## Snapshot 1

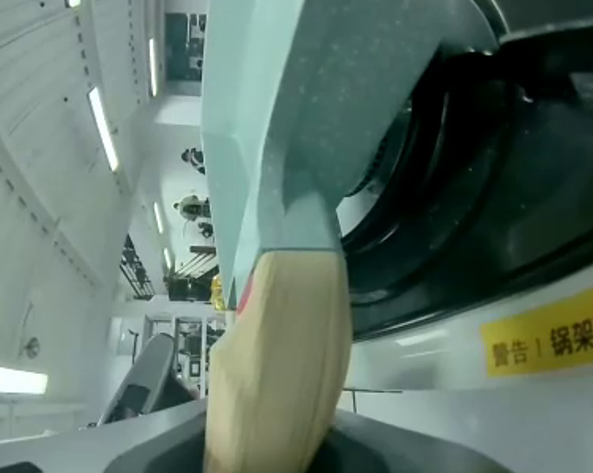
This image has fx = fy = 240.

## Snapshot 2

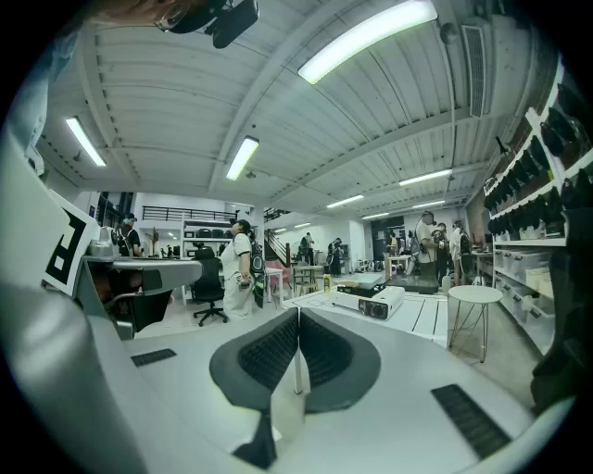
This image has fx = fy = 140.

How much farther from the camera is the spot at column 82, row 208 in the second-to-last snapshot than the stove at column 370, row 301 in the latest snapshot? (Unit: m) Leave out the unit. 2.16
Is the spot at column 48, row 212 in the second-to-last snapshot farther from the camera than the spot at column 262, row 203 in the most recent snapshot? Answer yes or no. no
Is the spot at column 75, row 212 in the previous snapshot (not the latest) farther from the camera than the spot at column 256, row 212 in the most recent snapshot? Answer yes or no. no
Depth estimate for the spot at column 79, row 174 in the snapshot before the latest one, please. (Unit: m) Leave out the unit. 2.60
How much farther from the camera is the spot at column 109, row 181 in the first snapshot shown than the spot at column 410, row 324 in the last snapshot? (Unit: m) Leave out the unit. 3.15
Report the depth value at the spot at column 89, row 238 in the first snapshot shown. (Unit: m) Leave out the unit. 2.94
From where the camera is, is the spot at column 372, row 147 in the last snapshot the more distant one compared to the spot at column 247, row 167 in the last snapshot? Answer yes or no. no
